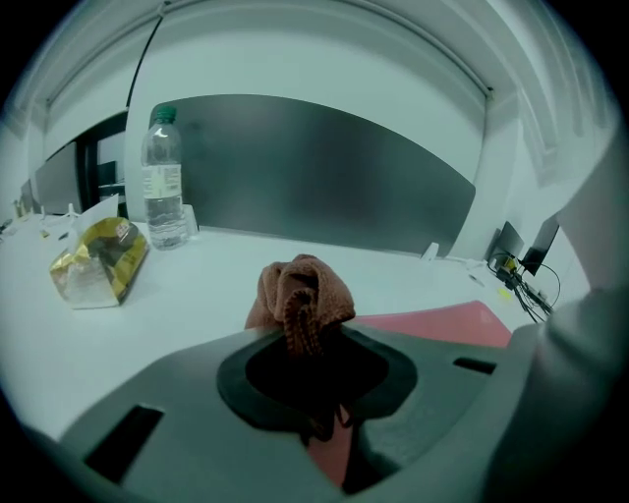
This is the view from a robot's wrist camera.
Tell me: the point at <206, 289> or the point at <359, 145>, which is nearer the camera? Reply in plain English. Answer: Of the point at <206, 289> and the point at <359, 145>, nearest the camera position is the point at <206, 289>.
Is it the case that the point at <355, 277> lies farther from the camera than the point at <296, 223>? Reply YES or NO. Answer: NO
What distance separates the point at <296, 223> from the point at <359, 145>, in cm? Reply in plain English. Answer: The vector from the point at <296, 223> to the point at <359, 145> has a length of 17.8 cm.
Depth of the point at <371, 165> from the viewer, in cm? Reply in plain English. Answer: Relative to the camera, the point at <371, 165> sits at a depth of 23.5 cm.
Please compute the straight-line distance between the point at <371, 165> and the point at <310, 154>. Use cm. Reply in plain English. Answer: Between the point at <371, 165> and the point at <310, 154>, the distance is 11.1 cm.
Need depth of the point at <321, 152> from the camera. Use cm. Reply in plain English. Answer: The z-distance from the camera to the point at <321, 152> is 21.7 cm.
